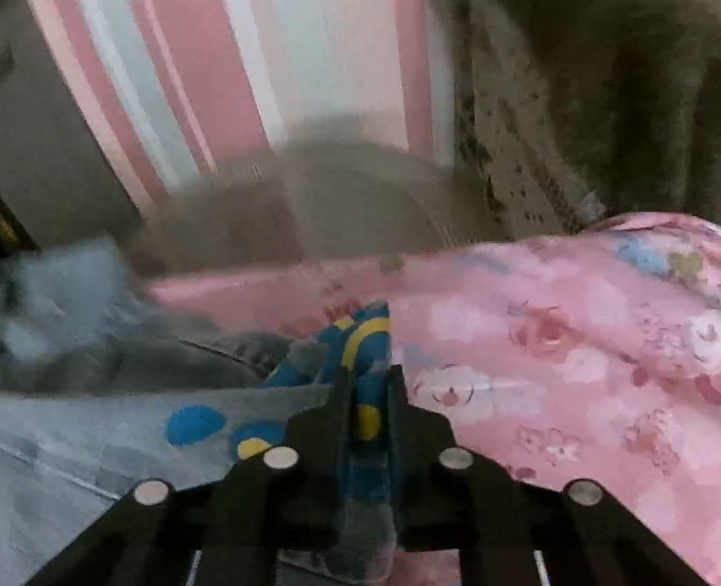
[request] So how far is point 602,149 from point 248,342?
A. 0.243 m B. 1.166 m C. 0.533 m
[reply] A. 0.243 m
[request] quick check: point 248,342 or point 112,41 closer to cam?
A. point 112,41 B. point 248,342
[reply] B. point 248,342
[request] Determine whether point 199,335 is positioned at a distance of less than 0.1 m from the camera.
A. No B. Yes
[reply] A. No
